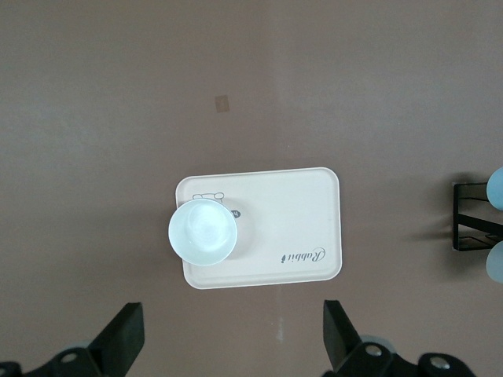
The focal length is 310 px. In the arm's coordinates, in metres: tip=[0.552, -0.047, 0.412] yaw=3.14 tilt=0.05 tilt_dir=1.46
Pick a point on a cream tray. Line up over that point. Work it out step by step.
Cream tray: pixel (298, 212)
Spot straight below the gripper: (249, 195)
Error right in the image ≈ 0.092 m
Error up in the image ≈ -0.034 m
Image right, in the arm's axes = (cos(yaw), sin(yaw)) = (cos(3.14), sin(3.14)) = (-1.000, 0.002)
Image up, in the arm's axes = (-sin(yaw), cos(yaw)) = (-0.002, -1.000)
Move = error right × image right + error up × image up = 0.092 × (-1.000, 0.002) + (-0.034) × (-0.002, -1.000) = (-0.092, 0.034) m
Target = tip + move = (0.552, -0.047) + (-0.092, 0.034) = (0.460, -0.013) m
Distance to move = √((-0.092)² + 0.034²) = 0.098 m
Lined up to begin with (within 0.02 m)? 0.098 ≥ 0.02, so no
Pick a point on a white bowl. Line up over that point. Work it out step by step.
White bowl: pixel (203, 231)
Spot straight below the gripper: (249, 195)
Error right in the image ≈ -0.088 m
Error up in the image ≈ -0.063 m
Image right, in the arm's axes = (cos(yaw), sin(yaw)) = (cos(3.14), sin(3.14)) = (-1.000, 0.002)
Image up, in the arm's axes = (-sin(yaw), cos(yaw)) = (-0.002, -1.000)
Move = error right × image right + error up × image up = -0.088 × (-1.000, 0.002) + (-0.063) × (-0.002, -1.000) = (0.088, 0.063) m
Target = tip + move = (0.552, -0.047) + (0.088, 0.063) = (0.640, 0.016) m
Distance to move = √(0.088² + 0.063²) = 0.108 m
Lined up to begin with (within 0.02 m)? 0.108 ≥ 0.02, so no
